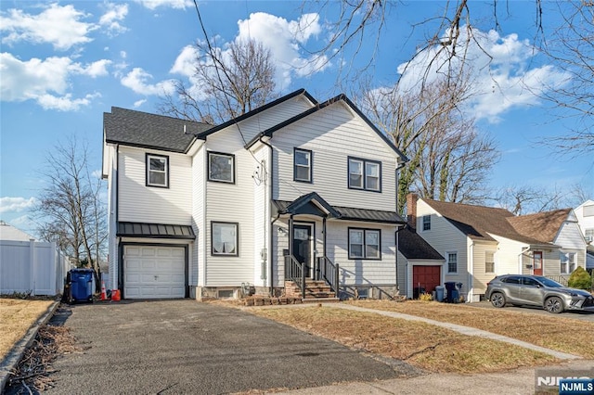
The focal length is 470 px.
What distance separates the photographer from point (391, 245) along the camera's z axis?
68.1 feet

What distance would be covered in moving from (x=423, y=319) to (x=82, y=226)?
26546mm

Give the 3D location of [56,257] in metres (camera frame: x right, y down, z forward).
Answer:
(-8.56, 2.13, 16.86)

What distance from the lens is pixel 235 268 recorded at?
18000 mm

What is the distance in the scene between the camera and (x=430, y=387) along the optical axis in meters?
6.46

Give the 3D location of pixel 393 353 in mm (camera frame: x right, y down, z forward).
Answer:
(1672, 2721, 8258)

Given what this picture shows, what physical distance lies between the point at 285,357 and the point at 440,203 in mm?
24310

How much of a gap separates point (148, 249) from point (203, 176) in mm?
3668

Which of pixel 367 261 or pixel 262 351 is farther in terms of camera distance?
pixel 367 261

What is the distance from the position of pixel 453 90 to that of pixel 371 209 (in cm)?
1467

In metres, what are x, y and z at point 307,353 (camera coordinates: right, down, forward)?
(0.18, 2.68, 8.12)

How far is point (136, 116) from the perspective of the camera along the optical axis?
21438mm

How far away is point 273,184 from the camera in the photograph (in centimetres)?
1800

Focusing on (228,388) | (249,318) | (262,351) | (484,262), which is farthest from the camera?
(484,262)

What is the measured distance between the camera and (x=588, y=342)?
397 inches

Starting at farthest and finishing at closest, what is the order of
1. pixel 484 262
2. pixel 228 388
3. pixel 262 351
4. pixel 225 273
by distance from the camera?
pixel 484 262 → pixel 225 273 → pixel 262 351 → pixel 228 388

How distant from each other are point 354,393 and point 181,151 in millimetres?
15019

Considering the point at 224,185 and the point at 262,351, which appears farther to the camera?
the point at 224,185

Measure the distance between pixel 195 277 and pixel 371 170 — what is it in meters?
8.76

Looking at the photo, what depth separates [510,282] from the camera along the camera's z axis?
2148cm

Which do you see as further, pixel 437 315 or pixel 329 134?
pixel 329 134

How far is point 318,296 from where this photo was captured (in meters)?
17.0

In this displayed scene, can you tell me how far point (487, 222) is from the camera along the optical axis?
99.6 ft
